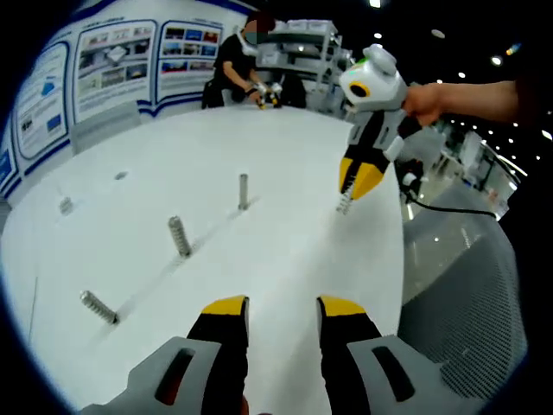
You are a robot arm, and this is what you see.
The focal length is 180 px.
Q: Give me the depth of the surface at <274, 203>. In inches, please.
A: The surface at <274, 203> sits about 12.3 in away.
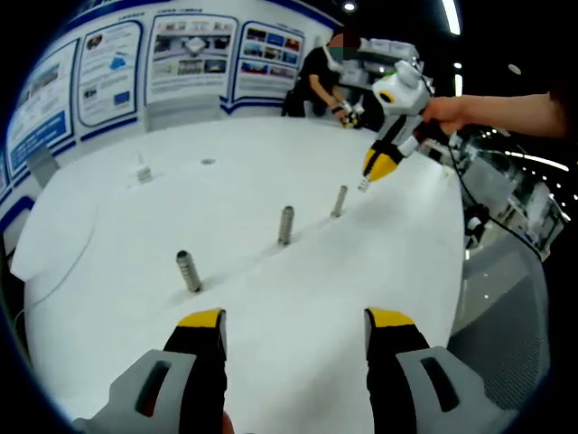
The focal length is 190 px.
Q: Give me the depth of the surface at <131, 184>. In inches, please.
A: The surface at <131, 184> sits about 12.3 in away.
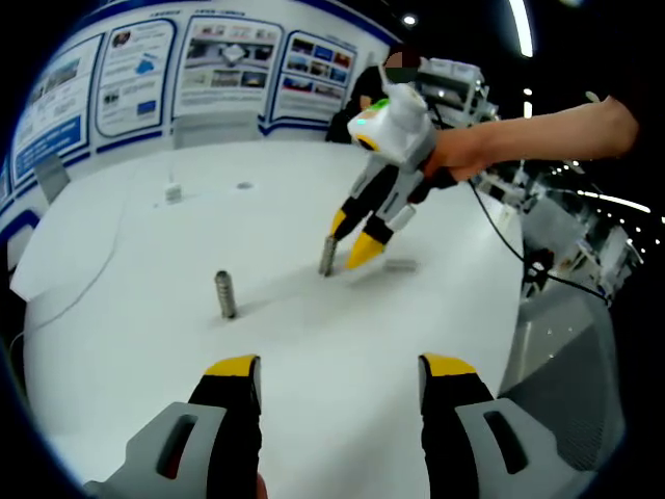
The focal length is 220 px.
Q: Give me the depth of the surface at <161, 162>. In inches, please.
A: The surface at <161, 162> sits about 21.0 in away.
